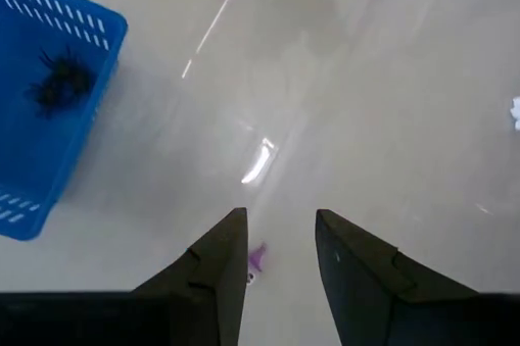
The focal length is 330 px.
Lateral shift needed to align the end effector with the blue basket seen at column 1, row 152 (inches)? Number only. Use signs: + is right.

-7.7

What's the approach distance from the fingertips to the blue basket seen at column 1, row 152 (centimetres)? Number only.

13.3

